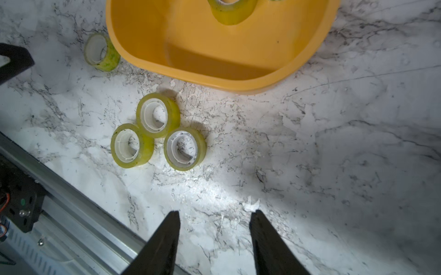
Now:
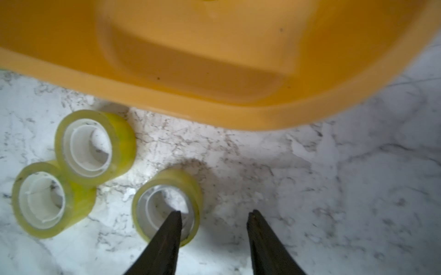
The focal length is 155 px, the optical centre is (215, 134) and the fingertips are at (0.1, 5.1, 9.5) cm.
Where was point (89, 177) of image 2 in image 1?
[153, 133]
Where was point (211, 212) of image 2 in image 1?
[225, 163]
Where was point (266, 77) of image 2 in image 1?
[265, 72]
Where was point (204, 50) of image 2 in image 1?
[226, 56]
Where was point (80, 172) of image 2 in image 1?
[148, 130]
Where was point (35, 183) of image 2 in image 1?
[122, 137]
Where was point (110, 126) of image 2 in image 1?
[167, 102]
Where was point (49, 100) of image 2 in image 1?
[130, 89]
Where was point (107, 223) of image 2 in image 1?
[159, 166]
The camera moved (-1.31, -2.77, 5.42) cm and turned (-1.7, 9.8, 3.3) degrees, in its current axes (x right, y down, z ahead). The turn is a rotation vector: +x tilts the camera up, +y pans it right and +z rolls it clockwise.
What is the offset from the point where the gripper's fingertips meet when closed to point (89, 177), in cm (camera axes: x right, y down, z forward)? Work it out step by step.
Match in image 1: (153, 133)
Lens distortion: small
Without the rotation = (153, 133) rotated by (1.7, -9.8, -3.3) degrees = (120, 133)
Disparity in y = 133 - 177 = -44 px
Pixels from centre = 133 - 134 = -1 px
Depth = (focal length * move down - pixels from centre * move ahead) / disparity = (155 * (-2.77) - (-1) * 5.42) / (-44) = (-429.35 - (-5.42)) / (-44) = -423.93 / (-44) = 9.6 cm
Right of the camera: about -7.9 cm
Down from the camera: about 2.5 cm
From the fingertips = (right, down, depth) - fingertips = (-7.9, 2.5, 9.6) - (0.1, 5.1, 9.5) = (-8.0, -2.6, 0.1) cm
Between the fingers? no
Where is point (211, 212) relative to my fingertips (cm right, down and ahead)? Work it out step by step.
Match in image 1: (225, 163)
Lens distortion: small
Without the rotation = (225, 163) rotated by (1.7, -9.8, -3.3) degrees = (200, 158)
Disparity in y = 158 - 212 = -54 px
Pixels from centre = 158 - 134 = 24 px
Depth = (focal length * move down - pixels from centre * move ahead) / disparity = (155 * (-2.77) - 24 * 5.42) / (-54) = (-429.35 - 130.08) / (-54) = -559.43 / (-54) = 10.4 cm
Right of the camera: about -0.3 cm
Down from the camera: about 4.9 cm
From the fingertips = (right, down, depth) - fingertips = (-0.3, 4.9, 10.4) - (0.1, 5.1, 9.5) = (-0.4, -0.2, 0.9) cm
Between the fingers? maybe
